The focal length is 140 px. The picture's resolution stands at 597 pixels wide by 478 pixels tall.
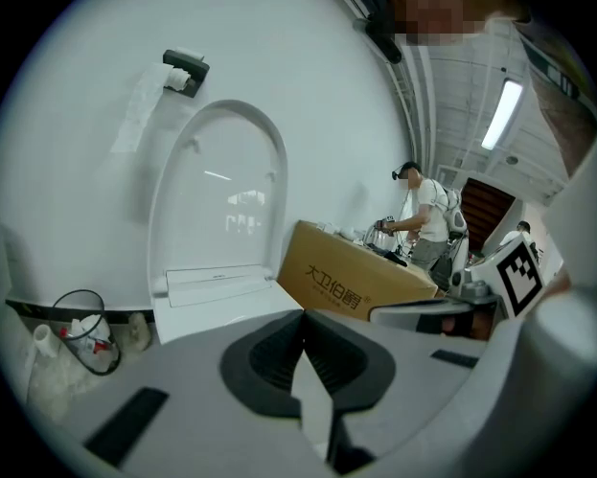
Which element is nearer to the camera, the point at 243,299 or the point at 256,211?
the point at 243,299

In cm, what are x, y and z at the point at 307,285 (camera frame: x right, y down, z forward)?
(4.9, 26.9, 80.3)

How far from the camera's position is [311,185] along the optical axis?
2.887 ft

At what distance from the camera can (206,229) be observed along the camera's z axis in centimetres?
34.9

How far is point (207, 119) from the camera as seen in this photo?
268mm

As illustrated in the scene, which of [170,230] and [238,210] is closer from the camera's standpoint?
[170,230]

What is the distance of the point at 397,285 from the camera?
0.496 metres

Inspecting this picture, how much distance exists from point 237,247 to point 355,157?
1164 mm

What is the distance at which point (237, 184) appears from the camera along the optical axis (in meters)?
0.387

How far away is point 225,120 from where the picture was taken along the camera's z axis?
0.999 ft

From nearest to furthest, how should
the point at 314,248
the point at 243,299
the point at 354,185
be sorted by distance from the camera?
the point at 243,299 → the point at 314,248 → the point at 354,185

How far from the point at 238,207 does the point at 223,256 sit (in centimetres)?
15.1

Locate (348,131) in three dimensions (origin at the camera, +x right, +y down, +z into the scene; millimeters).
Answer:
(369, -806, 908)

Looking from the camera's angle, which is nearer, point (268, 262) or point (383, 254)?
point (268, 262)

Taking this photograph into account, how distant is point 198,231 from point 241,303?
0.721ft

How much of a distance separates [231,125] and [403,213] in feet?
13.805

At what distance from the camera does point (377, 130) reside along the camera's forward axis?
115.7 cm

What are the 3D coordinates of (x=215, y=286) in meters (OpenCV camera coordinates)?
(-0.225, 0.129, 0.350)

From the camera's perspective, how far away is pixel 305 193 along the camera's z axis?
873mm

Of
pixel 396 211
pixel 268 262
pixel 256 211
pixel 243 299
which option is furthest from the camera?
pixel 396 211

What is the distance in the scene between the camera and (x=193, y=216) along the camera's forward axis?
1.033 ft

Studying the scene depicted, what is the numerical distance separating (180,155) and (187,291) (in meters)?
0.323

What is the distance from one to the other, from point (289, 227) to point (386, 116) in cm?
171.2
